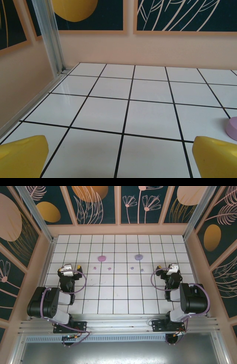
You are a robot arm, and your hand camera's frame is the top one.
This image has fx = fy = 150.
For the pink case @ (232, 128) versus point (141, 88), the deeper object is point (141, 88).
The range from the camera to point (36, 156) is 3.3 inches.
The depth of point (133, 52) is 19.1 inches.
